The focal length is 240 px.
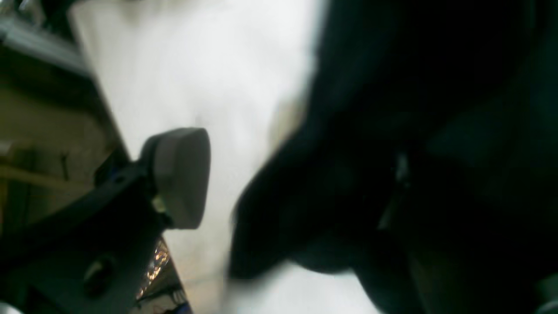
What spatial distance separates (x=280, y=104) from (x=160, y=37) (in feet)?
0.69

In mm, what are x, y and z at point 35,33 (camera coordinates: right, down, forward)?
(-601, -305, 575)

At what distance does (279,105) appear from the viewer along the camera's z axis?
0.21m

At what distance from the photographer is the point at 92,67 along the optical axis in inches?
14.49

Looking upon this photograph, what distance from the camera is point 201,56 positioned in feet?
0.86

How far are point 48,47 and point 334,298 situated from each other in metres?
0.85

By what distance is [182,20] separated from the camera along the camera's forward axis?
289 millimetres

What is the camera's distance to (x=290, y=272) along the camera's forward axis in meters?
0.15

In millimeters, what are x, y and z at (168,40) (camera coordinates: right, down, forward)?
(-138, -145, 296)

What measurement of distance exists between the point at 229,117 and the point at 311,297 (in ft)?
0.55

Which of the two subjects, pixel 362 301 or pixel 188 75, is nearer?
pixel 362 301

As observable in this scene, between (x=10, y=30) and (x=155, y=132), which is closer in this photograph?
(x=155, y=132)

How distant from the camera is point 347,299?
0.16 meters

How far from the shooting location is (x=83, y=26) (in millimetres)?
407

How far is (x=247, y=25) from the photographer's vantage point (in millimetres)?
241

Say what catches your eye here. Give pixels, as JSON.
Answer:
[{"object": "cloth", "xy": [414, 131]}]

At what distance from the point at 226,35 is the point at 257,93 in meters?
0.08

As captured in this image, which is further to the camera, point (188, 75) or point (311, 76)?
point (188, 75)
